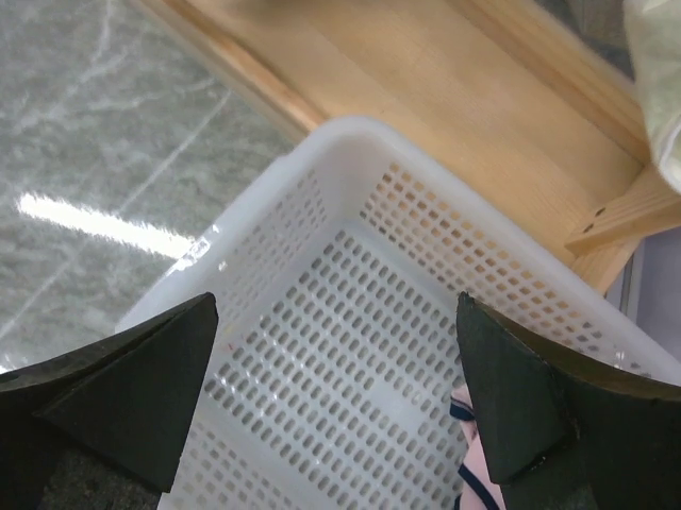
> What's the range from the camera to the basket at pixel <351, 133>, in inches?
11 in
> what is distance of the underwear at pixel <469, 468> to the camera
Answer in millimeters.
306 mm
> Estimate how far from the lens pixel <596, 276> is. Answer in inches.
13 in
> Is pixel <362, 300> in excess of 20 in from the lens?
no
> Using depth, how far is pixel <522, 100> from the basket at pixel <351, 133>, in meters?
0.23 m
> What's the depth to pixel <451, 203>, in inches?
11 in
